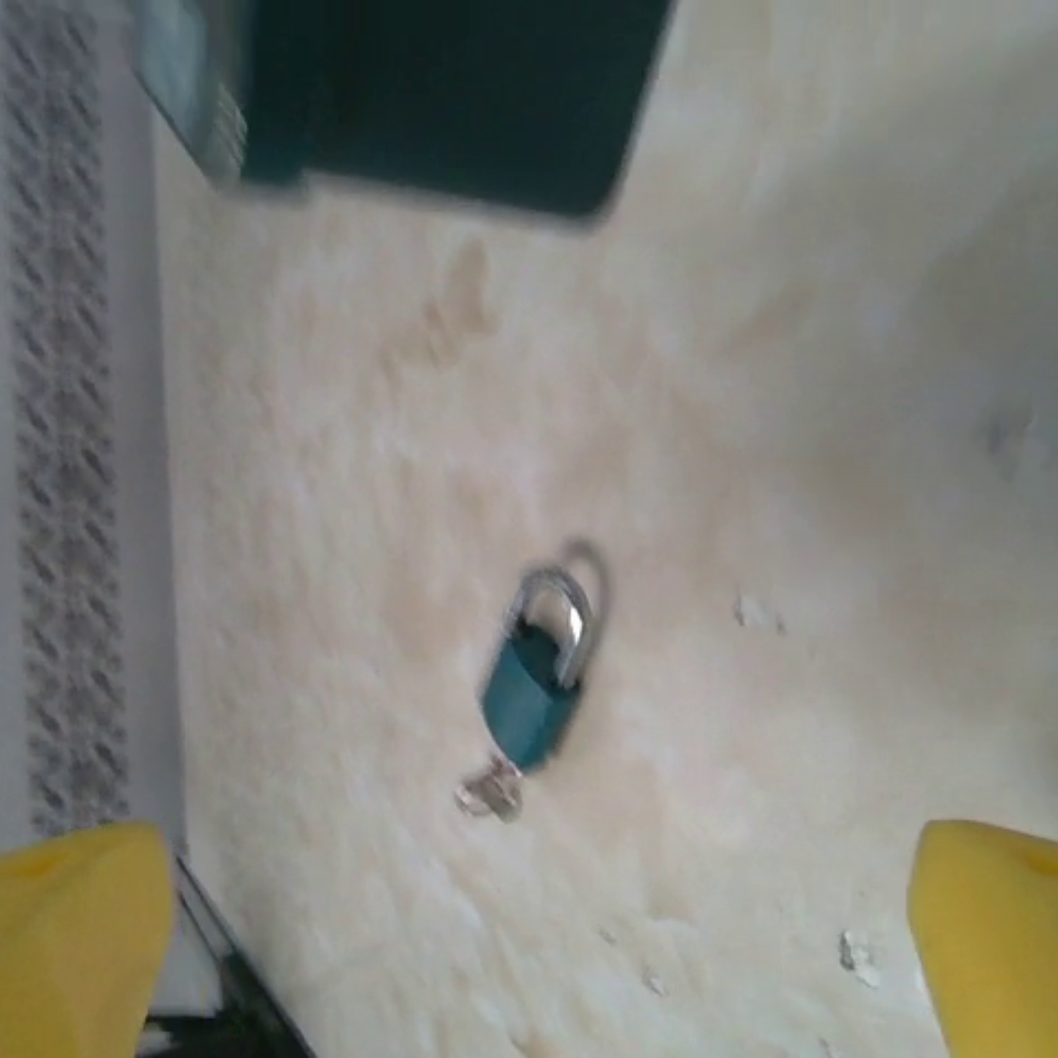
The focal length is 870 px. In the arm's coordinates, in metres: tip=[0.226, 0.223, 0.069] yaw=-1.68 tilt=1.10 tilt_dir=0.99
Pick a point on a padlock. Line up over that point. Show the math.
Padlock: pixel (541, 662)
Spot straight below the gripper: (890, 781)
Gap right in the picture ≈ -0.086 m
Gap up in the picture ≈ 0.005 m
Picture right, in the arm's axes = (cos(yaw), sin(yaw)) = (cos(-1.68), sin(-1.68)) = (-0.109, -0.994)
Picture up, in the arm's axes = (-sin(yaw), cos(yaw)) = (0.994, -0.109)
Move = gap right × picture right + gap up × picture up = -0.086 × (-0.109, -0.994) + 0.005 × (0.994, -0.109) = (0.014, 0.085) m
New position = tip + move = (0.226, 0.223) + (0.014, 0.085) = (0.240, 0.308) m
Distance to move = √(0.014² + 0.085²) = 0.086 m
Lined up already (within 0.02 m)? 0.086 ≥ 0.02, so no
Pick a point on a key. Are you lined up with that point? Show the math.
Key: pixel (492, 787)
Spot straight below the gripper: (890, 781)
Gap right in the picture ≈ -0.118 m
Gap up in the picture ≈ -0.033 m
Picture right, in the arm's axes = (cos(yaw), sin(yaw)) = (cos(-1.68), sin(-1.68)) = (-0.109, -0.994)
Picture up, in the arm's axes = (-sin(yaw), cos(yaw)) = (0.994, -0.109)
Move = gap right × picture right + gap up × picture up = -0.118 × (-0.109, -0.994) + (-0.033) × (0.994, -0.109) = (-0.020, 0.121) m
New position = tip + move = (0.226, 0.223) + (-0.020, 0.121) = (0.206, 0.344) m
Distance to move = √((-0.020)² + 0.121²) = 0.123 m
Lined up (within 0.02 m)? 0.123 ≥ 0.02, so no
